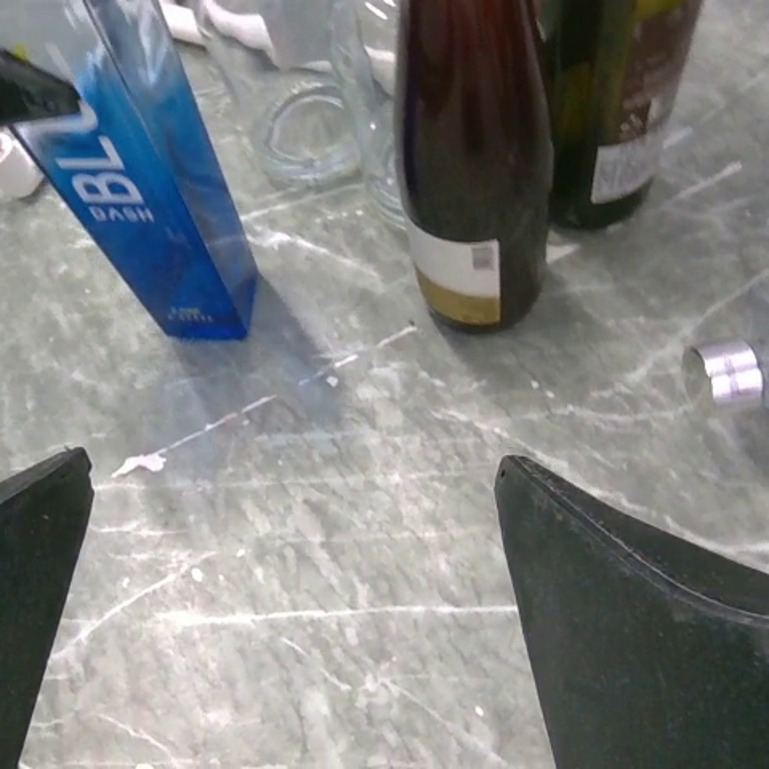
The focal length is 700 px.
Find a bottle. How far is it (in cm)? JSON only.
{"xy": [471, 111], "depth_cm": 27.6}
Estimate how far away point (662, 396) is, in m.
0.385
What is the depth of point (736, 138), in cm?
43.9
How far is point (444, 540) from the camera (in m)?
0.383
